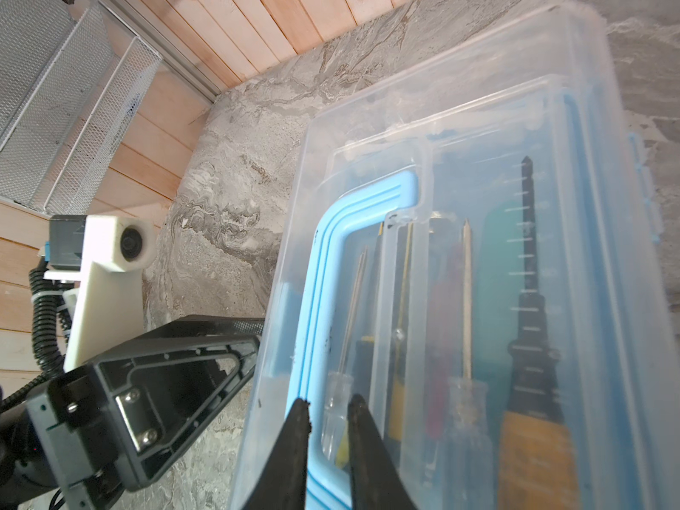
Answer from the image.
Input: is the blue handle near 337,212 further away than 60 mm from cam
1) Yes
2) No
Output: 1) Yes
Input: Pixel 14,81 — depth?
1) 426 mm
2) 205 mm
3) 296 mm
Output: 1) 426 mm
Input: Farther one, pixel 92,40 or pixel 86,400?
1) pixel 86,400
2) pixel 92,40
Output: 2) pixel 92,40
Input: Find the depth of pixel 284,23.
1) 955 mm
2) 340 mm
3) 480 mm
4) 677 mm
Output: 3) 480 mm
